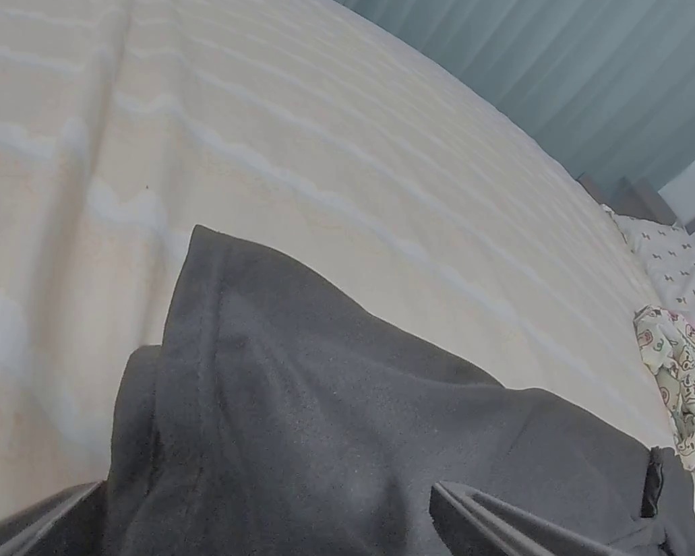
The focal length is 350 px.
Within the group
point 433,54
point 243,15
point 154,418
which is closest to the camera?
point 154,418

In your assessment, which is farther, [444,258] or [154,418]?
[444,258]

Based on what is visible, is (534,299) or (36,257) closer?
(36,257)

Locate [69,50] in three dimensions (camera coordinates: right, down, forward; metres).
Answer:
(-0.173, -0.162, 0.166)

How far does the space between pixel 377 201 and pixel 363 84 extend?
24.4 centimetres

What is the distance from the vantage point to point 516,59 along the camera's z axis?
1241mm

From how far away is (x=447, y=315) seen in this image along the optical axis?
0.658 feet

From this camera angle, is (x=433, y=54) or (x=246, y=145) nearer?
(x=246, y=145)

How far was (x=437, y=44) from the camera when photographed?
123.8cm

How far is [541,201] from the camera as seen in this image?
1.860ft

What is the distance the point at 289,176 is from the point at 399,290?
0.086 m

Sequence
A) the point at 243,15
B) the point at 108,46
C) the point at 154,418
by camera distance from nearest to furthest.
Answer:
the point at 154,418 < the point at 108,46 < the point at 243,15

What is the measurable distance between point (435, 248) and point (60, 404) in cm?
22.1

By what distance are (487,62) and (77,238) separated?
157.1 cm

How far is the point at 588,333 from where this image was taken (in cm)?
34.8

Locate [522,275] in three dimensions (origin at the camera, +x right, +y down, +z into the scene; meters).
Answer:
(0.157, -0.004, 0.308)

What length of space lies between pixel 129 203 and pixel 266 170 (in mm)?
82

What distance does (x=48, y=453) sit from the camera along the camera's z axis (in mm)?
60

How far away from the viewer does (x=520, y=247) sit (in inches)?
13.77

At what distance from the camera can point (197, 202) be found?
0.467 ft

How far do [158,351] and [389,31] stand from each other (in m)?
1.496

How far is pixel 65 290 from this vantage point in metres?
0.087

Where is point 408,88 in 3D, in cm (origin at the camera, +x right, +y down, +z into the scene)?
(10.1, -28.8, 51.7)
